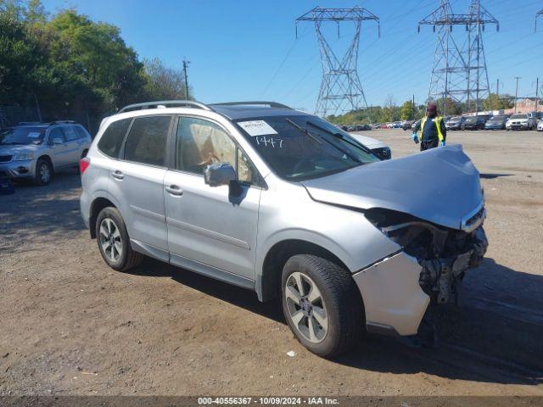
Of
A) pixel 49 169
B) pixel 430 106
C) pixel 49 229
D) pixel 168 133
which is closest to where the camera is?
pixel 168 133

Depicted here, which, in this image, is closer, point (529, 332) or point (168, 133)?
point (529, 332)

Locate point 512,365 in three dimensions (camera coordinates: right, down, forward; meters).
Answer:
(1.71, 1.15, 3.42)

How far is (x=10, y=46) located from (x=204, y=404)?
983 inches

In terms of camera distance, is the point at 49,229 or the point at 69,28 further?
the point at 69,28

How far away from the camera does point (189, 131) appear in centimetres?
464

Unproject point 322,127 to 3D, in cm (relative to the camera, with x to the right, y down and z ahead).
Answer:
(52, -77, 491)

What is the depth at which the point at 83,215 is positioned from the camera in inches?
232

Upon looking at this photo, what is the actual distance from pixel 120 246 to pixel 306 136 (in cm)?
248

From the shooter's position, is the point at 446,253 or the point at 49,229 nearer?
the point at 446,253

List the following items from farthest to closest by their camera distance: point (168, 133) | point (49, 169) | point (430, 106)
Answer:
point (49, 169)
point (430, 106)
point (168, 133)

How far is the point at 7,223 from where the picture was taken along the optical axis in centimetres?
825

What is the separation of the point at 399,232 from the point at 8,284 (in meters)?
4.37

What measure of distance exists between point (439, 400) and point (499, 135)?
3764 centimetres

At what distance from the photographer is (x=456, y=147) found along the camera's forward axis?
183 inches

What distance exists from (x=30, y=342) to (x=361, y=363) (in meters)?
2.69

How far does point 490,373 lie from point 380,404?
89 centimetres

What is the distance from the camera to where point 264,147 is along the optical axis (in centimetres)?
411

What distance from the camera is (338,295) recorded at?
3.27 metres

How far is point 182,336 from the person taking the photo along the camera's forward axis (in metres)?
4.04

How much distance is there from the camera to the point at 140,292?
16.5 ft

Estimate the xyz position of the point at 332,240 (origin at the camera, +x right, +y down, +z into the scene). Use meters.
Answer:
(0.41, 0.25, 3.25)

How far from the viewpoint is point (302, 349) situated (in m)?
3.72
